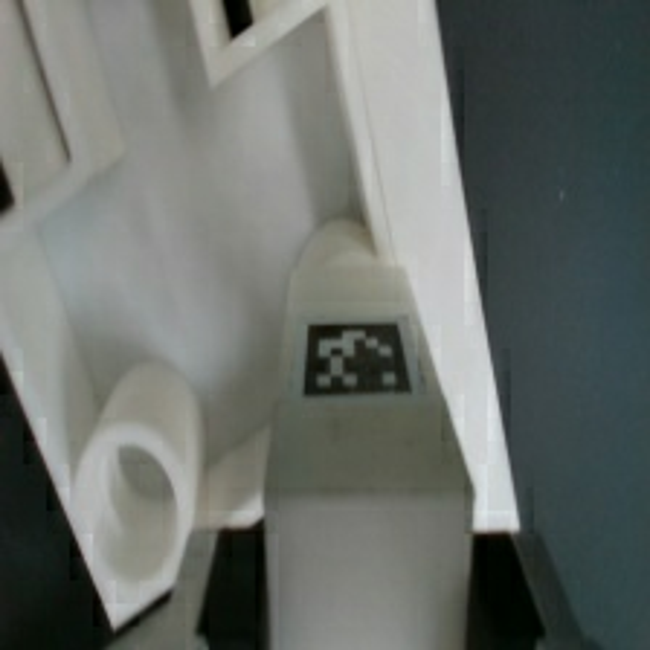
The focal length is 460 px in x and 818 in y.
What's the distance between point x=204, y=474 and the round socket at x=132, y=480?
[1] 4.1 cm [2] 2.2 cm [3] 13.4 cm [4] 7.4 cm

2

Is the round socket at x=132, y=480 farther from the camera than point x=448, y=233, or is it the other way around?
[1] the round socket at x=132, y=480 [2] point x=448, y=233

1

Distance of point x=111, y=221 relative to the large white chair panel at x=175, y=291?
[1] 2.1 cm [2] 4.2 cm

1

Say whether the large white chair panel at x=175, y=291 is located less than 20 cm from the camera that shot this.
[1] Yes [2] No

1

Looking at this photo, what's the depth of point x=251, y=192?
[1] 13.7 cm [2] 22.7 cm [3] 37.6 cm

1

